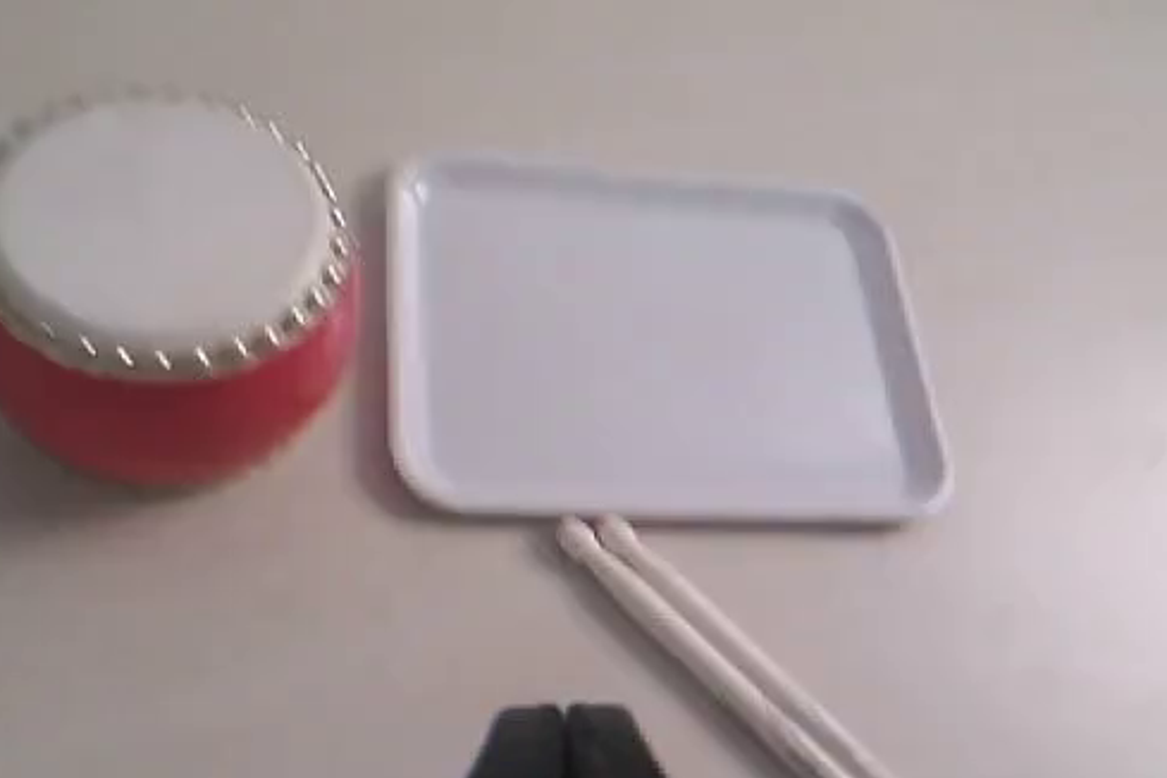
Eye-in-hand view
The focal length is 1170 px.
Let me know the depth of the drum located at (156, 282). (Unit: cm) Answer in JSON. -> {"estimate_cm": 36.6}
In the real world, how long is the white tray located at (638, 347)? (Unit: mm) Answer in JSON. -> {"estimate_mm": 253}
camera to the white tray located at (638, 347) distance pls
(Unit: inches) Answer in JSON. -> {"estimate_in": 20.8}
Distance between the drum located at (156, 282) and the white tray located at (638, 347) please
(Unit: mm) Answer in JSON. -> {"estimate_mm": 229}
